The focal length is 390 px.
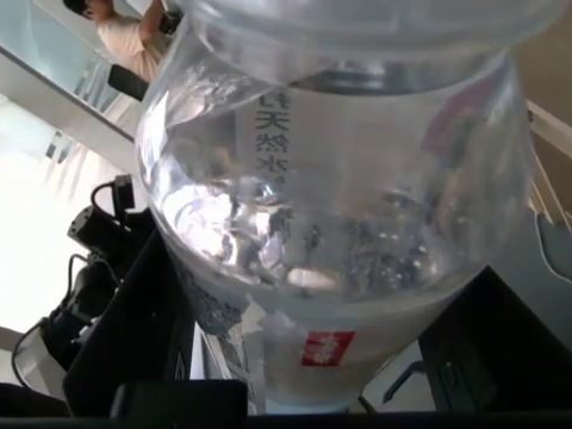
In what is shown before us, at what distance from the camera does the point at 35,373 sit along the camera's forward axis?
511 millimetres

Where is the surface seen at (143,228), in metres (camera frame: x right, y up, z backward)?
(-0.198, -0.019, -0.523)

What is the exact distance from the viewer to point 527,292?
1.039m

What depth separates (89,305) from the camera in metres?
0.509

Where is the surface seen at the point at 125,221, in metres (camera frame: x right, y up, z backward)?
(-0.221, -0.009, -0.516)

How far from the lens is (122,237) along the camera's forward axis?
1.694 ft

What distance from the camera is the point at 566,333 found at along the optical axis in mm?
943

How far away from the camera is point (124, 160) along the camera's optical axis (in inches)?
95.51

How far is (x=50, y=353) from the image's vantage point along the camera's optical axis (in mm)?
512

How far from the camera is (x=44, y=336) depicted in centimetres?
51.4

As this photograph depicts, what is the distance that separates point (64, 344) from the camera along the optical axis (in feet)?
1.708
